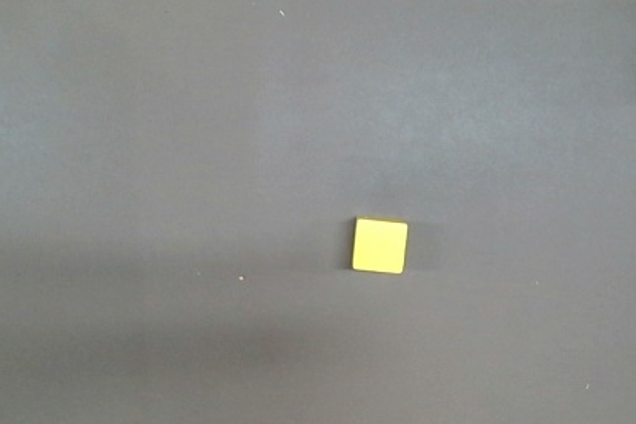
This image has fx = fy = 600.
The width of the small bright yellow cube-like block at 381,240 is 4.9 cm.
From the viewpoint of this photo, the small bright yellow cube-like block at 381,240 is 57.6 cm away.
